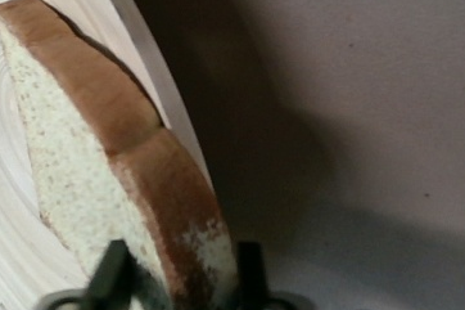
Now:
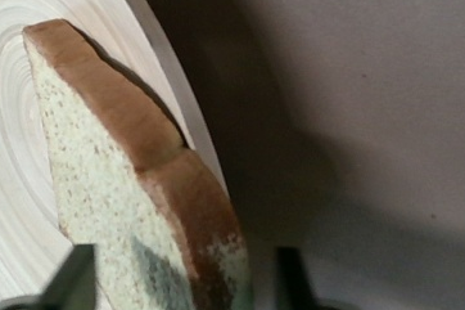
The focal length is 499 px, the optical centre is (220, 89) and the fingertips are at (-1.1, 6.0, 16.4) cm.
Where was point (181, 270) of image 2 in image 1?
[156, 259]
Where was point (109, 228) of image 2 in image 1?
[94, 214]
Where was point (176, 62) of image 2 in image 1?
[150, 36]
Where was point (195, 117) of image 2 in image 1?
[171, 95]
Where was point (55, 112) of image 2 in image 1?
[31, 95]
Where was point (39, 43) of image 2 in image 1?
[9, 21]
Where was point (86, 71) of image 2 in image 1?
[59, 49]
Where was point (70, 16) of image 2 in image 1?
out of view
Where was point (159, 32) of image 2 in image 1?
[130, 5]
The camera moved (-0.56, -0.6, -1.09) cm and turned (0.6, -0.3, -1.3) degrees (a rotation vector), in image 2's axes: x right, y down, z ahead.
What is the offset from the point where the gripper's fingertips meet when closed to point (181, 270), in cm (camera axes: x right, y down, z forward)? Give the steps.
Same point in image 1: (156, 259)
Lens distortion: small
Corrected for the turn = (156, 259) rotated by (-0.6, 0.3, 1.3) degrees = (155, 263)
Parallax in x = 155 - 181 = -26 px
Pixels from centre = 155 - 220 = -65 px
Depth = (focal length * move right - pixels from centre * move ahead) / parallax = (499 * (-0.56) - (-65) * (-1.09)) / (-26) = (-279.44 - 70.85) / (-26) = -350.29 / (-26) = 13.5 cm
Right of the camera = (x - centre x) * depth / focal length = (181 - 220) * 13.5 / 499 = -1.1 cm
Down from the camera = (y - centre y) * depth / focal length = (270 - 89) * 13.5 / 499 = 4.9 cm
From the fingertips = (right, down, depth) - fingertips = (-1.1, 4.9, 13.5) - (-1.1, 6.0, 16.4) = (0.0, -1.1, -2.9) cm
Would the fingertips close on that exact spot? maybe
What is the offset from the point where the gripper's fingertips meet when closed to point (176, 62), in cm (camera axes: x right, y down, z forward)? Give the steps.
Same point in image 1: (150, 36)
Lens distortion: small
Corrected for the turn = (150, 36) rotated by (-0.6, 0.3, 1.3) degrees = (154, 40)
Parallax in x = 154 - 176 = -22 px
Pixels from centre = 154 - 220 = -66 px
Depth = (focal length * move right - pixels from centre * move ahead) / parallax = (499 * (-0.56) - (-66) * (-1.09)) / (-22) = (-279.44 - 71.94) / (-22) = -351.38 / (-22) = 16.0 cm
Right of the camera = (x - centre x) * depth / focal length = (176 - 220) * 16.0 / 499 = -1.4 cm
Down from the camera = (y - centre y) * depth / focal length = (62 - 89) * 16.0 / 499 = -0.9 cm
From the fingertips = (right, down, depth) - fingertips = (-1.4, -0.9, 16.0) - (-1.1, 6.0, 16.4) = (-0.3, -6.9, -0.4) cm
Would the fingertips close on that exact spot? no
